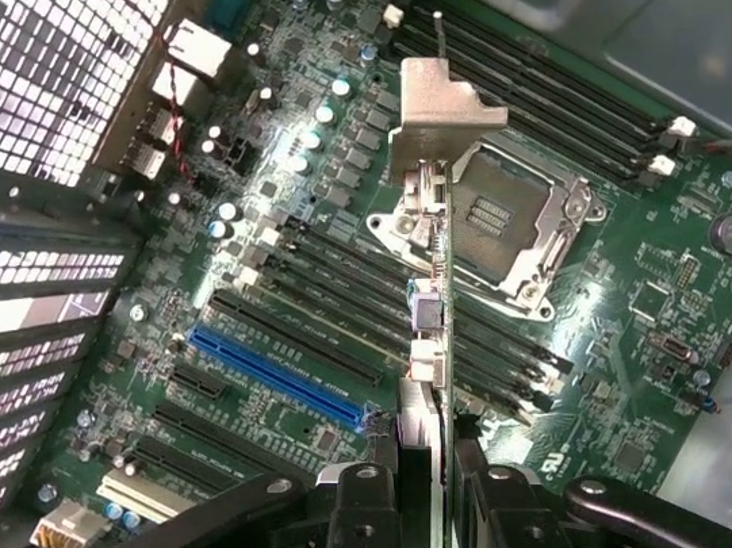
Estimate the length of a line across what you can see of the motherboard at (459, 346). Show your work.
Actual size ≈ 29.7 cm
Endpoints: (138, 197), (679, 448)
Size in pixels = √((679 - 138)² + (448 - 197)²) = 596 px
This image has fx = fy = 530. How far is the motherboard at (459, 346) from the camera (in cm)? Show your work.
Depth = focal length · actual size / size in pixels = 530 · 29.7 / 596 = 26.4 cm
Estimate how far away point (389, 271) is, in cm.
25.8
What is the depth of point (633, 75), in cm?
25.4
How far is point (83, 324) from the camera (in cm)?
24.0
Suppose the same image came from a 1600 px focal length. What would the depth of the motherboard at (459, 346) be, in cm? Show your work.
Depth = focal length · actual size / size in pixels = 1600 · 29.7 / 596 = 79.7 cm
